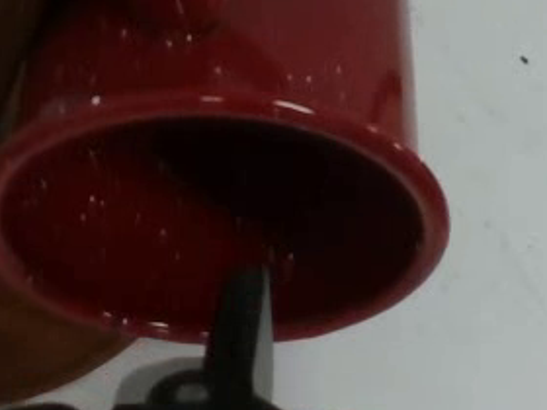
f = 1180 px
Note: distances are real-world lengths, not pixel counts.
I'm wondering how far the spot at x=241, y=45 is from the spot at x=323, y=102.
19 mm.
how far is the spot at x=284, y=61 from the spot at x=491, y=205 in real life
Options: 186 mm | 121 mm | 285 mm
186 mm
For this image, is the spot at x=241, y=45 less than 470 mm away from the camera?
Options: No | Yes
Yes
